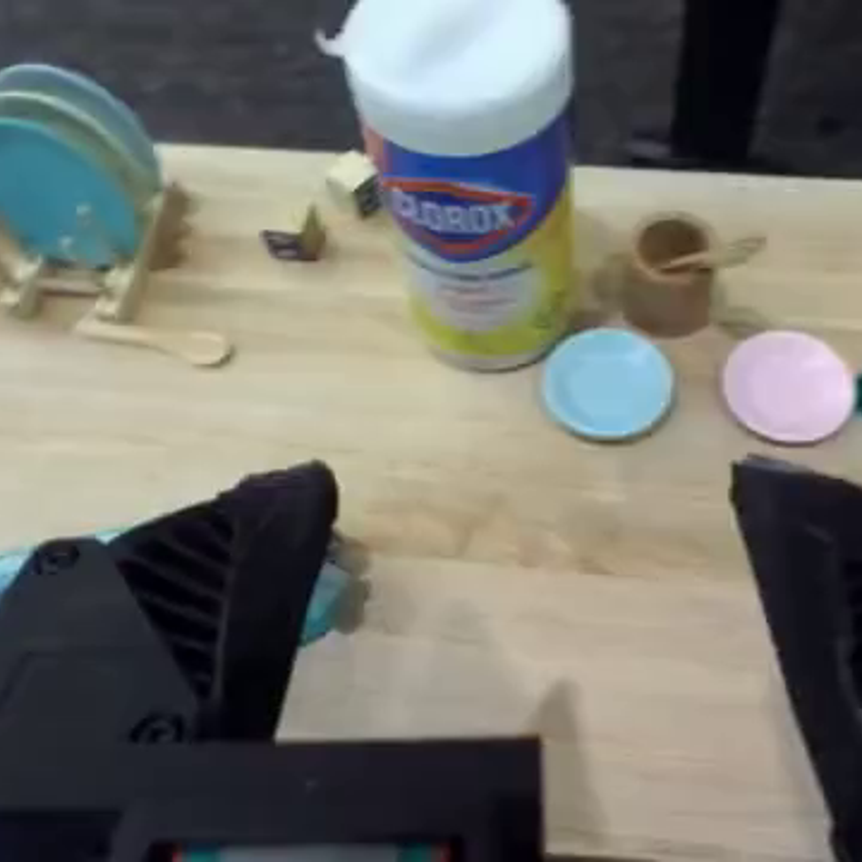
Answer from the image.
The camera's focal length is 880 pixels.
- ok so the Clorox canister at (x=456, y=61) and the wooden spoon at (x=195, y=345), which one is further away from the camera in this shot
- the wooden spoon
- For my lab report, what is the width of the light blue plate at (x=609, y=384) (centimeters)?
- ~8.1 cm
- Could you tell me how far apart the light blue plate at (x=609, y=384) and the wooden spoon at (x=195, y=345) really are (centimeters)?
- ~27.5 cm
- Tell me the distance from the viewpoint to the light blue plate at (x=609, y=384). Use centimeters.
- ~54.3 cm
